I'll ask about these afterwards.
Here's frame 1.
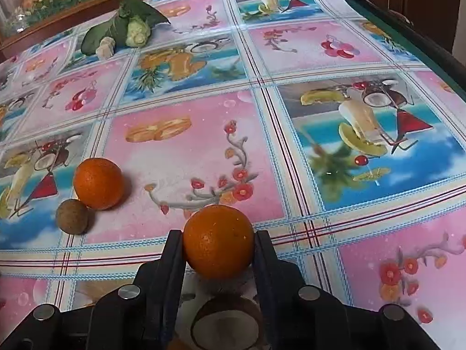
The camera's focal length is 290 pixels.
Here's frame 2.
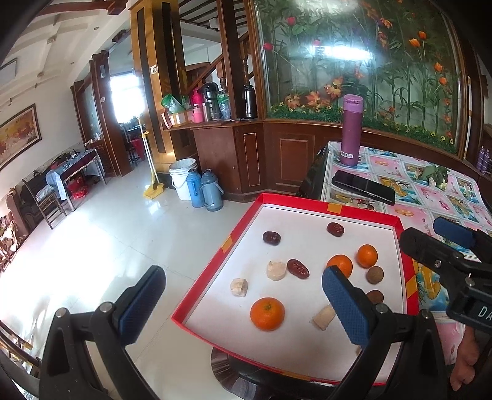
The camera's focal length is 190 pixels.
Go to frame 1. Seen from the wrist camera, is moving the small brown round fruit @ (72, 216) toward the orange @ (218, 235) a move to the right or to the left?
Right.
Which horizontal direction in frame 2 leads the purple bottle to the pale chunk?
Left.
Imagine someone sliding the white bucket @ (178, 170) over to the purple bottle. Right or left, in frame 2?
Right.
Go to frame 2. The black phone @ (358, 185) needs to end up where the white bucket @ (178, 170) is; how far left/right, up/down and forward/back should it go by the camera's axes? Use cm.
Left: 89.7 cm, then up: 34.3 cm, then forward: 133.3 cm.
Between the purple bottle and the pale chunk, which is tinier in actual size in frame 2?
The pale chunk.
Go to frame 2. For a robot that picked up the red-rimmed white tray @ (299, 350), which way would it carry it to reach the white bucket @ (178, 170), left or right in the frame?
Left.
